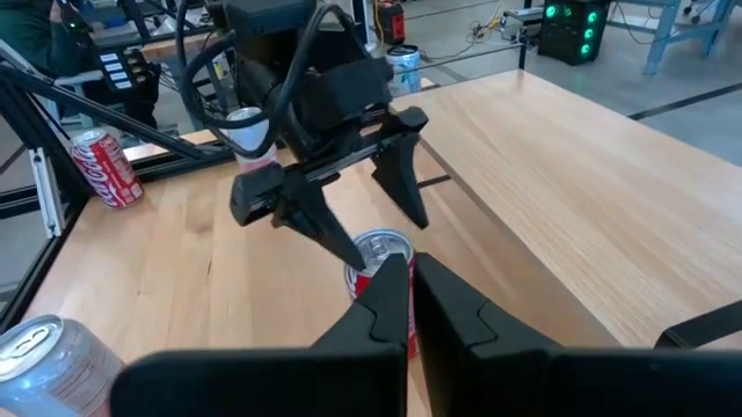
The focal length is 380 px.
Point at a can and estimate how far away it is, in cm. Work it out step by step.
Location: (99, 156)
Endpoints: (85, 132), (127, 206)
Apparent span = sqrt((127 - 85)^2 + (206 - 132)^2) = 85 px
True span ≈ 12.8 cm
Depth = focal length * true span / apparent span = 380 * 12.8 / 85 = 57.2 cm
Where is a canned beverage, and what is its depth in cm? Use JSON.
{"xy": [60, 366], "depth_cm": 26.9}
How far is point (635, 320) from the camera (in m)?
0.201
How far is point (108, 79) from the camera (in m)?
1.809
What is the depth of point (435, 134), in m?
0.397
